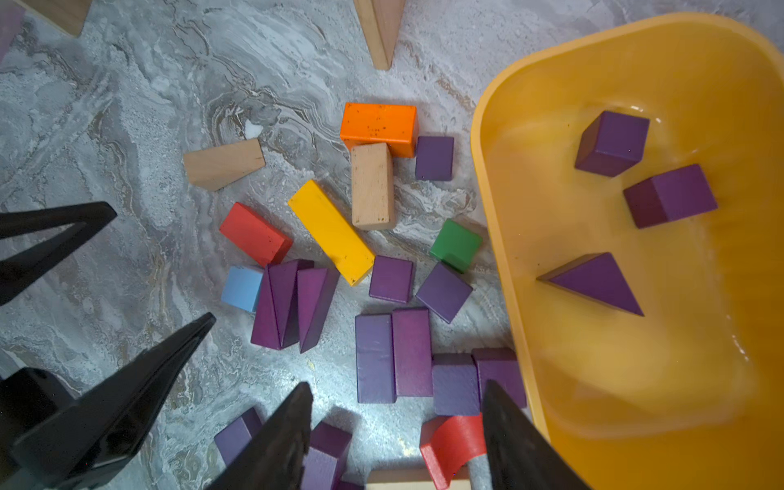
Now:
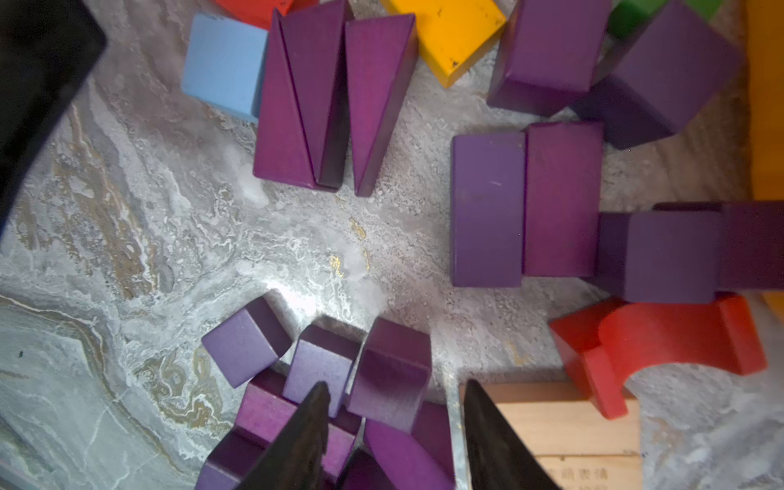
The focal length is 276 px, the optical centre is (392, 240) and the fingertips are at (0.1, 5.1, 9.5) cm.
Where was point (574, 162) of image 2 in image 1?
[416, 331]
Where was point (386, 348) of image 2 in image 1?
[320, 446]
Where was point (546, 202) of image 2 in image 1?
[404, 353]
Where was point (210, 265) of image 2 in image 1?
[224, 386]
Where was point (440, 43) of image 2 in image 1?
[346, 271]
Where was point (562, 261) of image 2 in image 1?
[415, 388]
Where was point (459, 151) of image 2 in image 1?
[357, 325]
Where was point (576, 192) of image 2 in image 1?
[418, 348]
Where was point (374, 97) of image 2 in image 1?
[309, 305]
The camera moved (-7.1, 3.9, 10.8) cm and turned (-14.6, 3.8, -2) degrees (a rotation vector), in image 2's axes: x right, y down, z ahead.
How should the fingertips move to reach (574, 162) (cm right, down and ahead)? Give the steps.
Match in image 1: (416, 331)
Lens distortion: small
Without the rotation = (416, 331) rotated by (14.6, -3.8, 2) degrees = (395, 258)
Disparity in x = 395 - 574 = -179 px
Pixels from centre = 395 - 392 = 3 px
Depth = (focal length * move right - pixels from centre * move ahead) / disparity = (276 * (-7.1) - 3 * 10.8) / (-179) = (-1959.6 - 32.4) / (-179) = -1992 / (-179) = 11.1 cm
Right of the camera ~ 7.4 cm
Down from the camera ~ -2.9 cm
Offset = (right, down, depth) - fingertips = (7.4, -2.9, 11.1) - (0.1, 5.1, 9.5) = (7.3, -8.0, 1.6) cm
Would closing now pinch that exact spot? no
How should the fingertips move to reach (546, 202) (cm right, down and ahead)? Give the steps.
Match in image 1: (404, 353)
Lens distortion: small
Without the rotation = (404, 353) rotated by (14.6, -3.8, 2) degrees = (383, 277)
Disparity in x = 383 - 546 = -163 px
Pixels from centre = 383 - 392 = -9 px
Depth = (focal length * move right - pixels from centre * move ahead) / disparity = (276 * (-7.1) - (-9) * 10.8) / (-163) = (-1959.6 - (-97.2)) / (-163) = -1862.4 / (-163) = 11.4 cm
Right of the camera ~ 6.4 cm
Down from the camera ~ -1.4 cm
Offset = (right, down, depth) - fingertips = (6.4, -1.4, 11.4) - (0.1, 5.1, 9.5) = (6.3, -6.5, 1.9) cm
Would closing now pinch that exact spot? no
